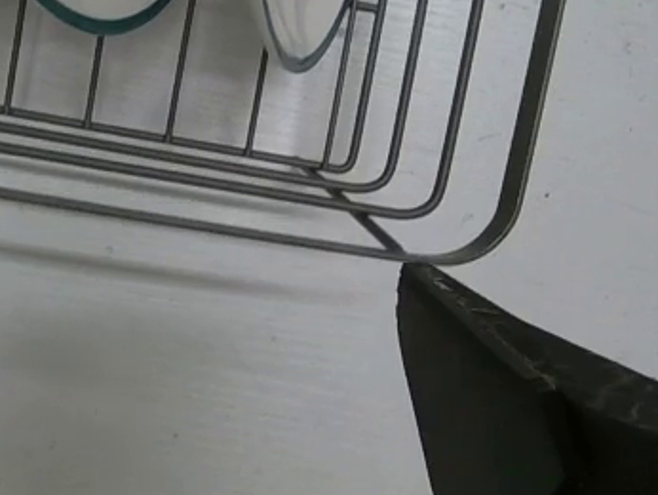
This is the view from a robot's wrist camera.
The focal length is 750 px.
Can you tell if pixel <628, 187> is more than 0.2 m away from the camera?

Yes

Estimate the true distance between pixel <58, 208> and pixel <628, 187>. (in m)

Roughly 0.24 m

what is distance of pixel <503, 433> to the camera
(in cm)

Roughly 10 cm

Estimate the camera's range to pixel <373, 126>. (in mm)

Roughly 312 mm

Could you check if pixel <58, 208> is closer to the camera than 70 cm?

Yes

